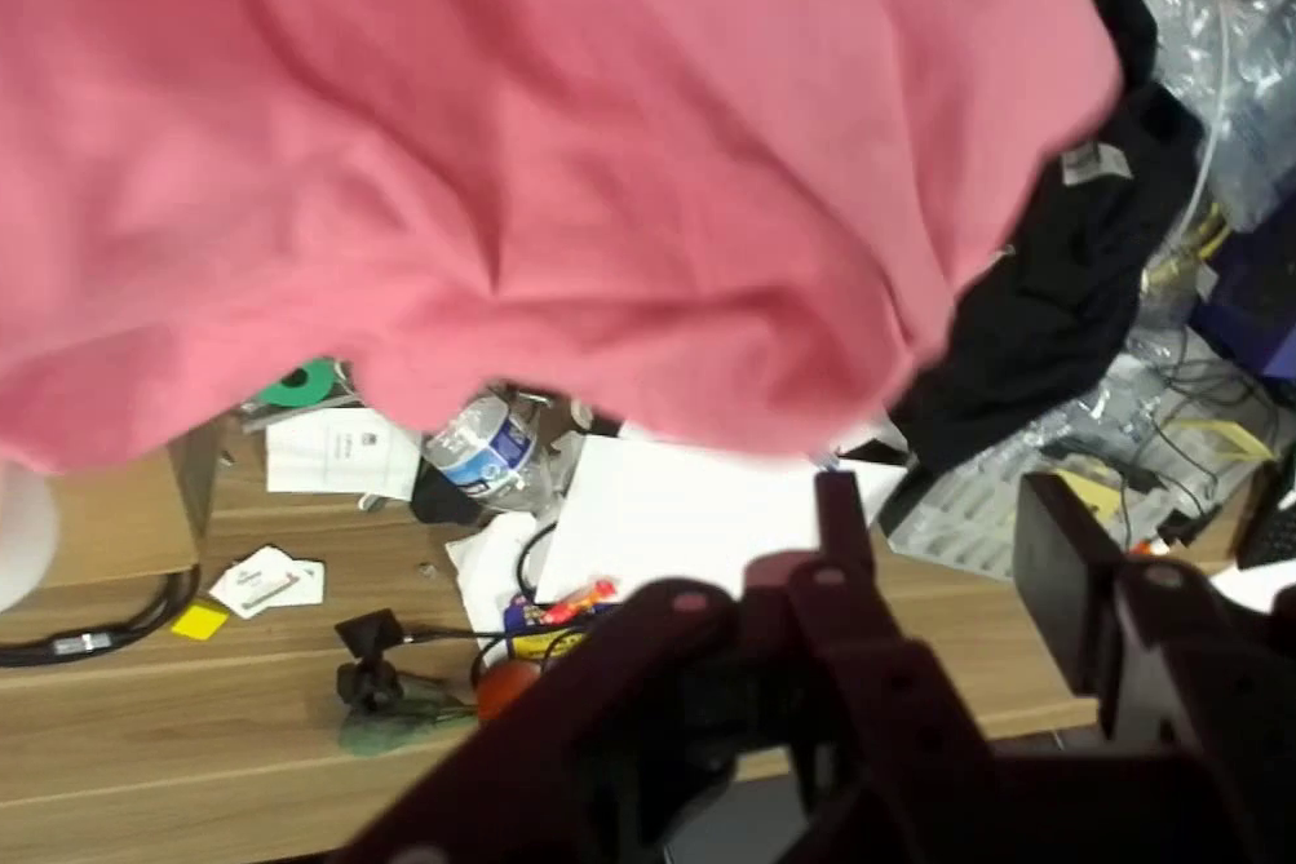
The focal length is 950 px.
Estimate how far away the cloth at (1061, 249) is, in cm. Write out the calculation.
Real size ≈ 32.4 cm
Endpoints: (980, 451), (1152, 25)
Size in the image = sqrt((1152 - 980)^2 + (451 - 25)^2) = 459 px
Distance = focal length * real size / size in the image = 950 * 32.4 / 459 = 67.1 cm
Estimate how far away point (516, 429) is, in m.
0.696
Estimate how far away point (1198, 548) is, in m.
1.023
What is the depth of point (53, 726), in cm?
79.0
